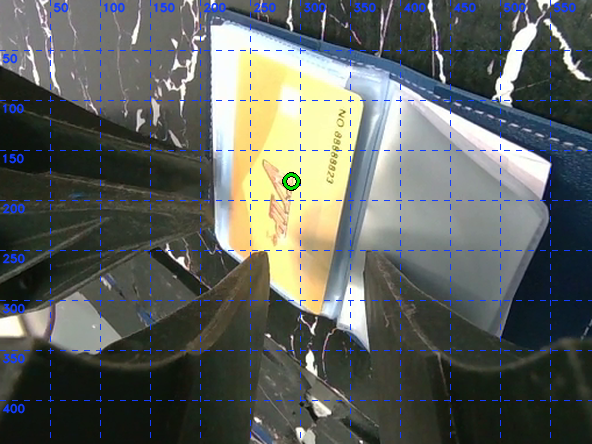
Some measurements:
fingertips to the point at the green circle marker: 30 mm
